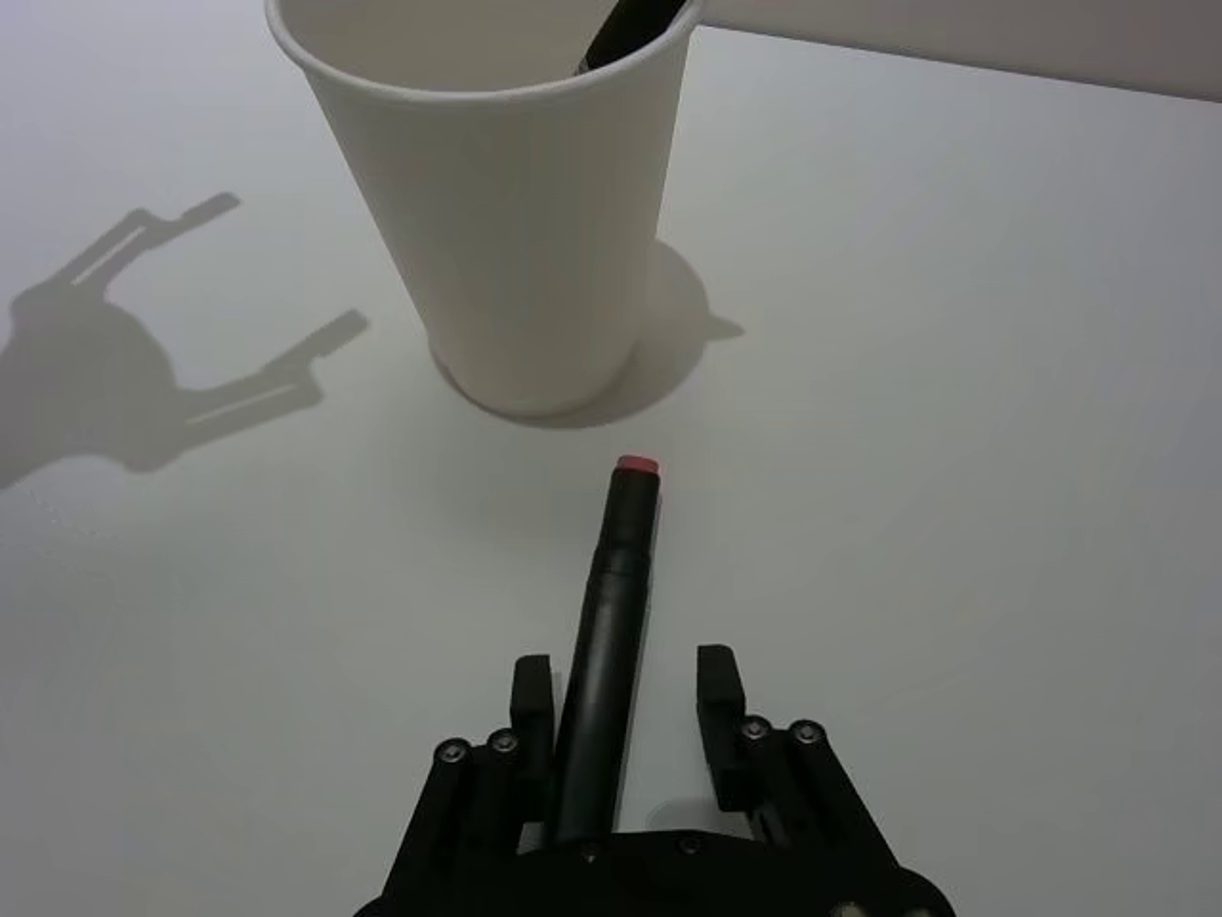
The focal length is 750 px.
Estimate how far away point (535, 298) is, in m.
0.184
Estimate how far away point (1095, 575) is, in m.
0.206
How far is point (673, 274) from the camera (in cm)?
26.5
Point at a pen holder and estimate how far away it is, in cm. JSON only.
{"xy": [512, 203], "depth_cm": 15.5}
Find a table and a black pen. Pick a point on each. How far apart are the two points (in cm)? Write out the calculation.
Table: pixel (995, 383), depth ≈ 24.2 cm
Black pen: pixel (606, 619), depth ≈ 18.2 cm
Offset in the image plane ≈ 14.1 cm
Depth offset = 24.2 - 18.2 = 6.0 cm
Distance = √(offset in the image plane² + depth offset²) = √(14.1² + 6.0²) = 15.3 cm
